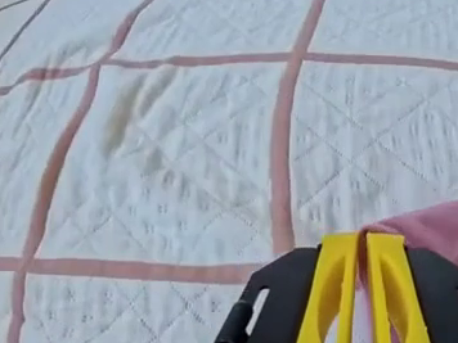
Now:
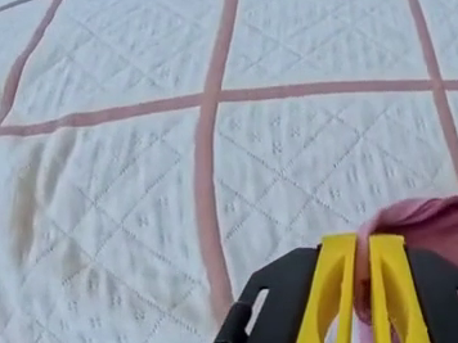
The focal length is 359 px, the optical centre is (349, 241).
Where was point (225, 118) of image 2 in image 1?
[308, 72]
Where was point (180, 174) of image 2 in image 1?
[263, 108]
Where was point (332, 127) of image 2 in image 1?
[400, 90]
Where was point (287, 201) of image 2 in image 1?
[353, 139]
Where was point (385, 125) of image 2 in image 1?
[448, 95]
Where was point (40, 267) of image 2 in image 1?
[124, 162]
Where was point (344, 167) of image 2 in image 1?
[406, 122]
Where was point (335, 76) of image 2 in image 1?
[407, 53]
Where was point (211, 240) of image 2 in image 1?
[280, 160]
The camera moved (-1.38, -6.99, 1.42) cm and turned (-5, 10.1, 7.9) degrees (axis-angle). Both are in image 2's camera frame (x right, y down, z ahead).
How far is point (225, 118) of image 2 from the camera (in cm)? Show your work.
Match in image 1: (308, 72)
Lens distortion: too large to triangulate
Estimated depth ≈ 25.5 cm
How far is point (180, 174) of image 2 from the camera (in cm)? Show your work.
Match in image 1: (263, 108)
Lens distortion: too large to triangulate
Estimated depth ≈ 23.3 cm
